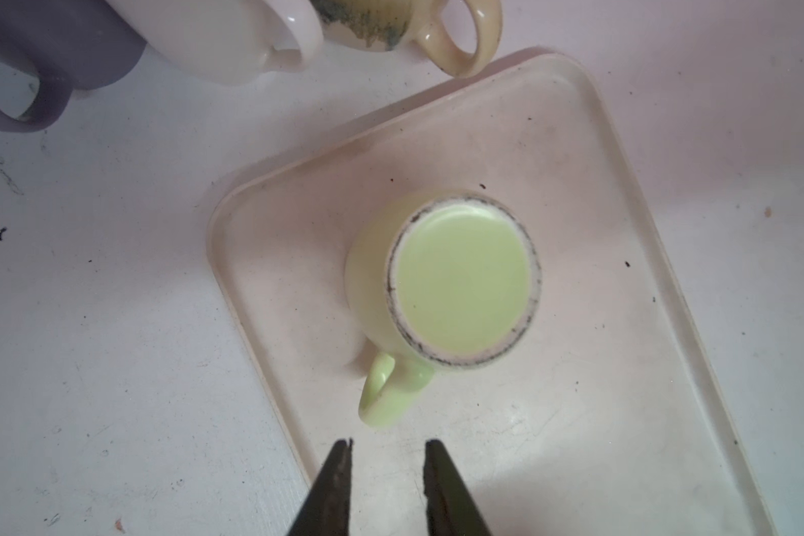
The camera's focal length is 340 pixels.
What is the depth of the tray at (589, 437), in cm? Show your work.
Physical size ≈ 28.0 cm
Opposite edges: (299, 460), (683, 299)
Apparent size = √((683 − 299)² + (460 − 299)²) = 416 px
Depth = focal length × physical size ÷ apparent size = 340 × 28.0 ÷ 416 = 22.9 cm
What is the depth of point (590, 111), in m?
0.238
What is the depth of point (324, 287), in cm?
21.3
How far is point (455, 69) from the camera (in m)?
0.192
